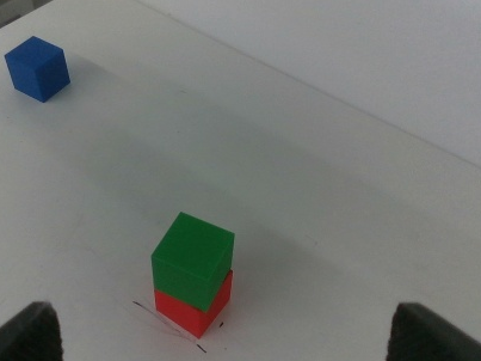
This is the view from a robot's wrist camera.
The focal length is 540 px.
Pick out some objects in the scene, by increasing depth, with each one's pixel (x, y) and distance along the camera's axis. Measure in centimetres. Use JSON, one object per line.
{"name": "green cube", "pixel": [192, 259], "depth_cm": 41.3}
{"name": "red cube", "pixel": [192, 319], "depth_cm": 46.1}
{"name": "blue cube", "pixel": [37, 67], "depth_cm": 63.7}

